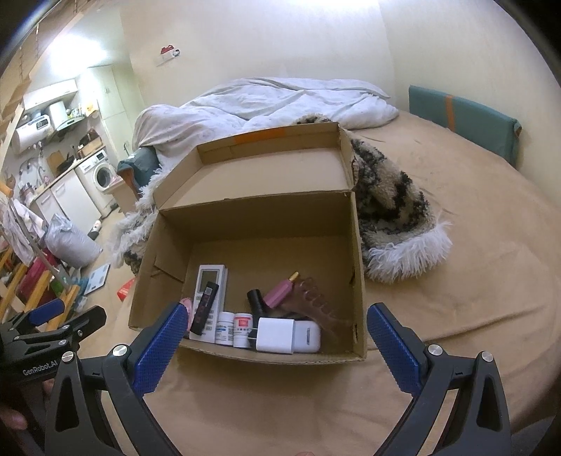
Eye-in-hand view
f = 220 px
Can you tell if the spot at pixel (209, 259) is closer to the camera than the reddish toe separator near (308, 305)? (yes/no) No.
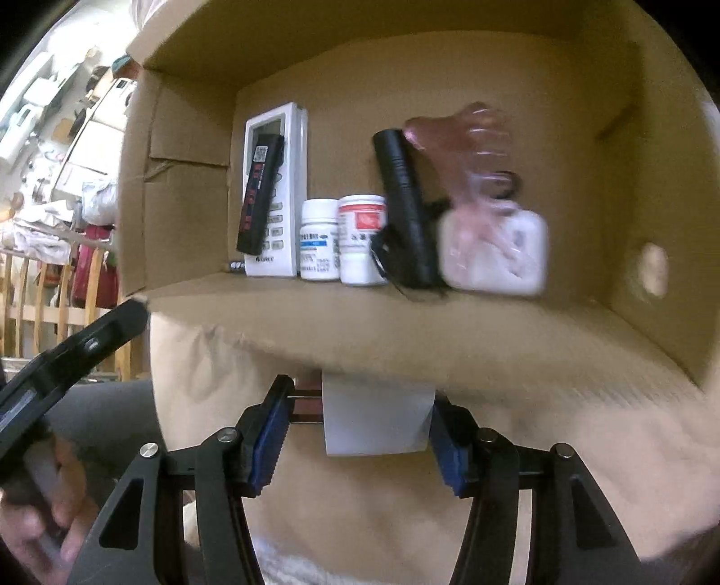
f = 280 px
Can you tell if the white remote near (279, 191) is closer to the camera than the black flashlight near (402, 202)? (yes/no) No.
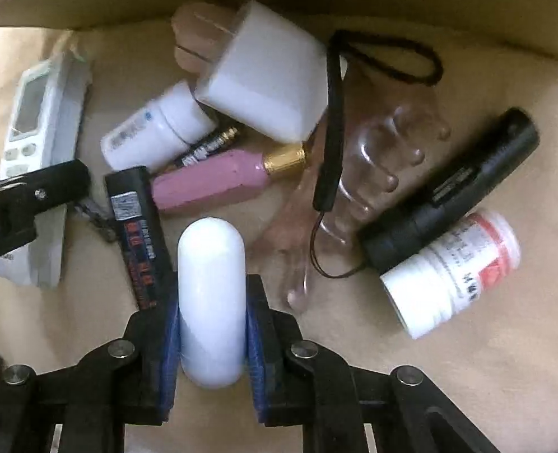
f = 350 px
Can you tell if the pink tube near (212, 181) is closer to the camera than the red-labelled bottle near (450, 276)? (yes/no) No.
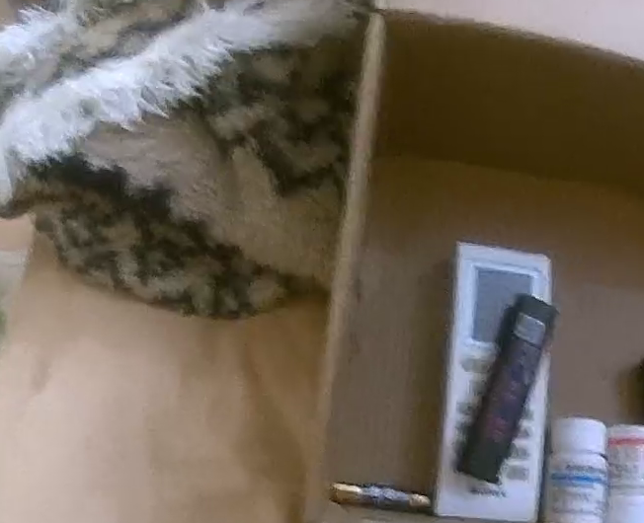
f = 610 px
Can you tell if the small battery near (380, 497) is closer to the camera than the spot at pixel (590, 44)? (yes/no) No.
